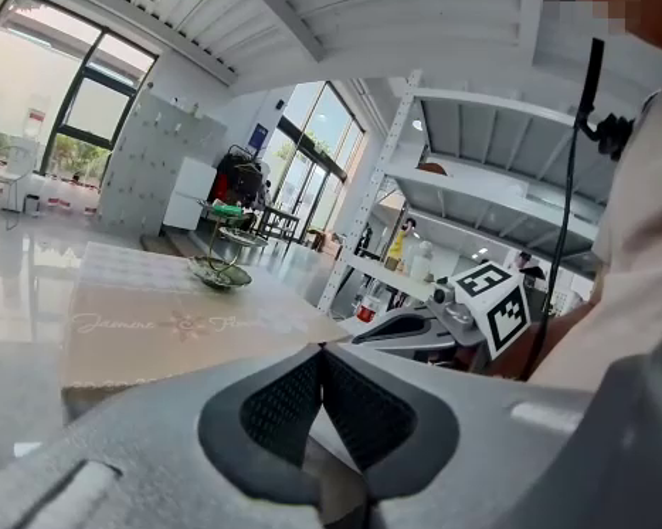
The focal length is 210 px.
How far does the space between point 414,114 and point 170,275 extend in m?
6.815

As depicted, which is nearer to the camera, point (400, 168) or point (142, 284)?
point (142, 284)

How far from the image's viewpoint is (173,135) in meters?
2.105

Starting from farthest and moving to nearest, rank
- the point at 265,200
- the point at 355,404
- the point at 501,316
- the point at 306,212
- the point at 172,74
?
the point at 306,212 > the point at 265,200 > the point at 172,74 > the point at 501,316 > the point at 355,404

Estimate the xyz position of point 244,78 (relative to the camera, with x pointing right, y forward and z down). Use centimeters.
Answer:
(-133.1, 243.3, -282.6)

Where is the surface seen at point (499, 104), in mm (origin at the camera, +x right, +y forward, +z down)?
(703, 601, -632)

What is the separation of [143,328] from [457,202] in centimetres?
120.1

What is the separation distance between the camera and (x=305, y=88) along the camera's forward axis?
3947 mm

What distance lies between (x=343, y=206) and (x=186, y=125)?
16.078 ft

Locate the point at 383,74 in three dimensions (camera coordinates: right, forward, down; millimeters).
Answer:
(483, 1448, -1669)

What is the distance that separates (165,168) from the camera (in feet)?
7.305

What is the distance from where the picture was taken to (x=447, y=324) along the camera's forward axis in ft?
0.725

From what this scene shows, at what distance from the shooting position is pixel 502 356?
212 millimetres

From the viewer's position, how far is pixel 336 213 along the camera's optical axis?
6524mm

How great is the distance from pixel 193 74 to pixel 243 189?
1.983 meters

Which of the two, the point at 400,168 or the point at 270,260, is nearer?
the point at 400,168

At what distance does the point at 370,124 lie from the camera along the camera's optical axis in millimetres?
5929

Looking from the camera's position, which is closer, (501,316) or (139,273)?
(501,316)

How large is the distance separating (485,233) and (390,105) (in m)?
6.127

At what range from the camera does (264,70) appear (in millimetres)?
2171

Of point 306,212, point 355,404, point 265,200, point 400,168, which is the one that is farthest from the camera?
point 306,212

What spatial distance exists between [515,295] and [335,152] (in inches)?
252.08

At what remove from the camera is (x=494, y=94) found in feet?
3.139
